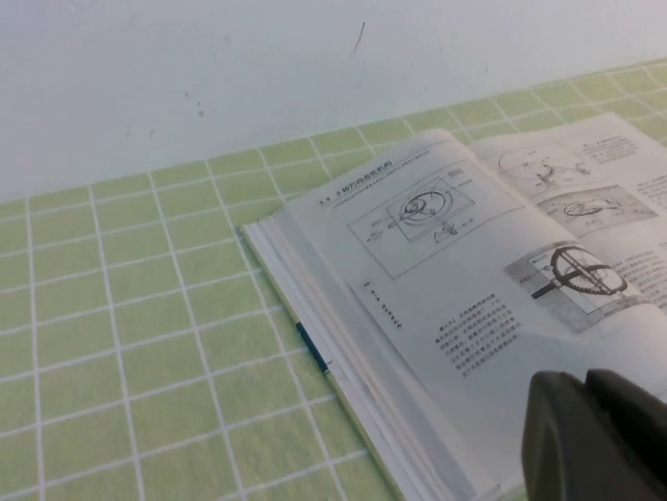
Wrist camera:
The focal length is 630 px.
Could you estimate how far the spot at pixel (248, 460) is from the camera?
Around 335 mm.
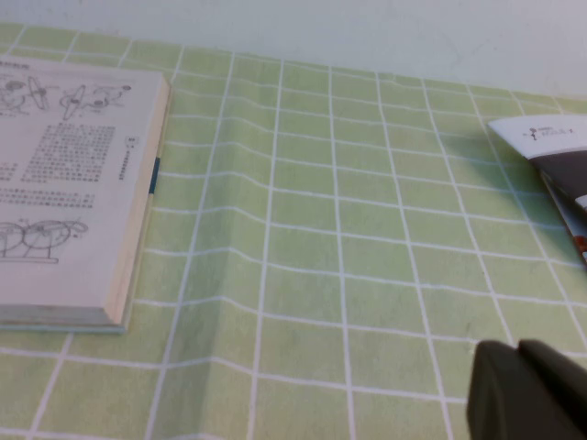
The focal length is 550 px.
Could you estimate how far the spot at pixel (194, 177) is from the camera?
Around 385 mm.
